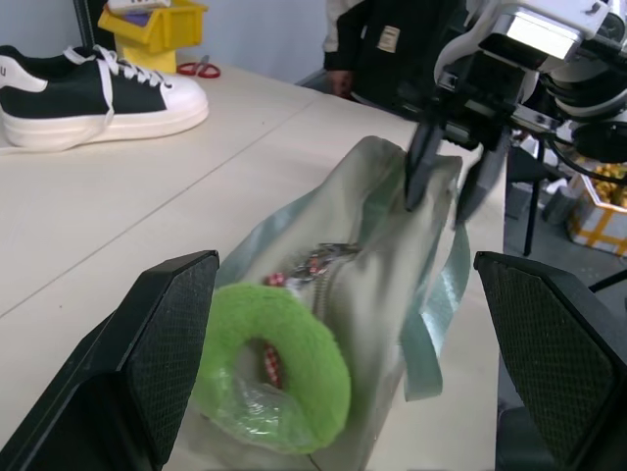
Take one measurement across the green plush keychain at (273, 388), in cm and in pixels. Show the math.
Real span ≈ 6.3 cm
Opposite edges: (262, 446), (292, 295)
Span in the image = sqrt((292 - 262)^2 + (446 - 295)^2) = 154 px
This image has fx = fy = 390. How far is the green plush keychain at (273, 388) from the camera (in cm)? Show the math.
Distance from the camera = focal length * real span / span in the image = 390 * 6.3 / 154 = 16.0 cm
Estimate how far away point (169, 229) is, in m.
0.41
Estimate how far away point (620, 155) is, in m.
0.33
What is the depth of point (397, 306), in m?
0.19
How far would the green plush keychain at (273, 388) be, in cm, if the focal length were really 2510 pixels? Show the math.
Distance from the camera = focal length * real span / span in the image = 2510 * 6.3 / 154 = 102.7 cm
